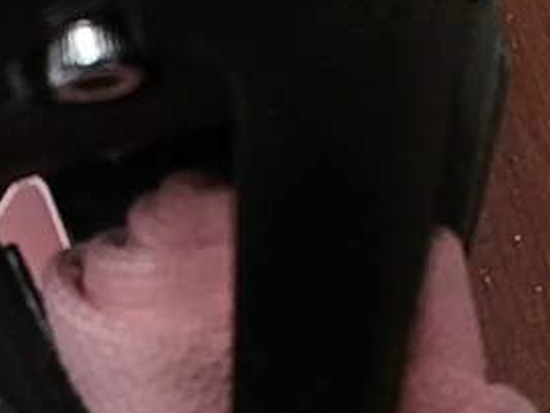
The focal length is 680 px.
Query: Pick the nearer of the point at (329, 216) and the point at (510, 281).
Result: It looks like the point at (329, 216) is nearer.
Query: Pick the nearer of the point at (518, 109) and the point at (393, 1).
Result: It looks like the point at (393, 1) is nearer.
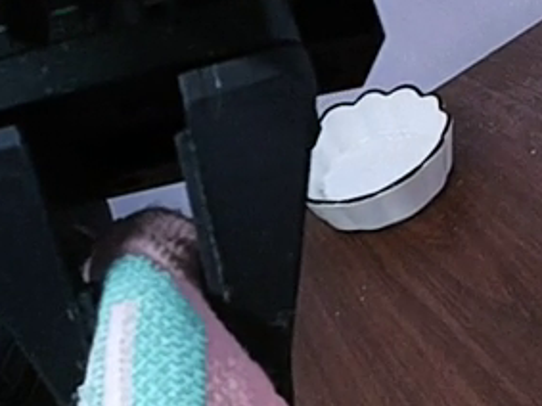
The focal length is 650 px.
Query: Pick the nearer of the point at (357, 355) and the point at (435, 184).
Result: It looks like the point at (357, 355) is nearer.
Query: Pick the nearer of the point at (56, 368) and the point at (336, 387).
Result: It looks like the point at (56, 368) is nearer.
